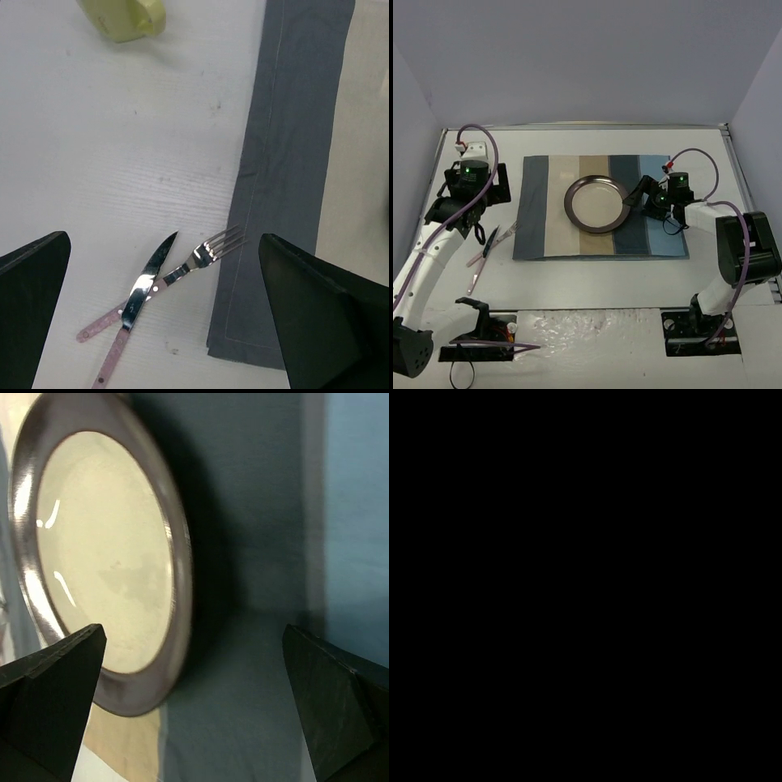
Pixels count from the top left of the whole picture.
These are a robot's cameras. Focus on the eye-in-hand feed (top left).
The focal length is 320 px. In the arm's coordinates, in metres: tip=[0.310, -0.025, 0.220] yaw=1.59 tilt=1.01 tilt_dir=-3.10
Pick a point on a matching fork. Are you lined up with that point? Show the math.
Matching fork: pixel (201, 256)
Going straight down, the gripper lands at: (177, 241)
Offset right in the picture ~ 0.027 m
Offset up in the picture ~ -0.017 m
Picture right, in the arm's axes = (cos(yaw), sin(yaw)) = (cos(1.59), sin(1.59)) = (-0.019, 1.000)
Picture up, in the arm's axes = (-sin(yaw), cos(yaw)) = (-1.000, -0.019)
Move = offset right * picture right + offset up * picture up = 0.027 * (-0.019, 1.000) + (-0.017) * (-1.000, -0.019) = (0.016, 0.027) m
Goal = tip + move = (0.310, -0.025) + (0.016, 0.027) = (0.326, 0.002) m
Length of the move = sqrt(0.016**2 + 0.027**2) = 0.031 m
Lined up (within 0.02 m)? 0.031 >= 0.02, so no
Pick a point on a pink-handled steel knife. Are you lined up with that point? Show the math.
Pink-handled steel knife: pixel (131, 311)
Going straight down, the gripper lands at: (177, 241)
Offset right in the picture ~ -0.048 m
Offset up in the picture ~ -0.075 m
Picture right, in the arm's axes = (cos(yaw), sin(yaw)) = (cos(1.59), sin(1.59)) = (-0.019, 1.000)
Picture up, in the arm's axes = (-sin(yaw), cos(yaw)) = (-1.000, -0.019)
Move = offset right * picture right + offset up * picture up = -0.048 * (-0.019, 1.000) + (-0.075) * (-1.000, -0.019) = (0.076, -0.047) m
Goal = tip + move = (0.310, -0.025) + (0.076, -0.047) = (0.386, -0.072) m
Length of the move = sqrt(0.076**2 + (-0.047)**2) = 0.089 m
Lined up (within 0.02 m)? 0.089 >= 0.02, so no
